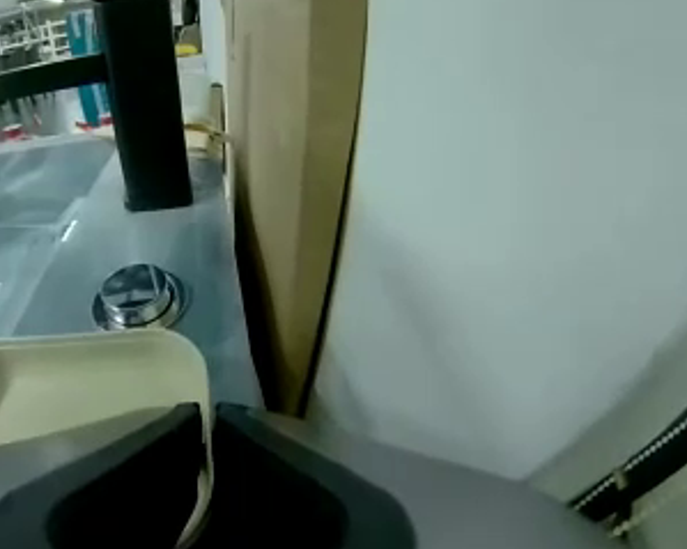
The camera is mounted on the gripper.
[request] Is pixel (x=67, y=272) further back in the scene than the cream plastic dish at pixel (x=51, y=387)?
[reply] yes
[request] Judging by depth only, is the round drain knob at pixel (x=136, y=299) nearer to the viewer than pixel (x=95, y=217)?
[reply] yes
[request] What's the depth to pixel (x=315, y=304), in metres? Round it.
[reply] I'd say 0.16 m.
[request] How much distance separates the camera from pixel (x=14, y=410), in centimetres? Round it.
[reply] Pixel (x=14, y=410) sits about 10 cm away.
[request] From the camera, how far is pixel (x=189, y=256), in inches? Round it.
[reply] The camera is 8 in from pixel (x=189, y=256).
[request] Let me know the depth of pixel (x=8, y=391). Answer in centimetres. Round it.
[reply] I'd say 10 cm.
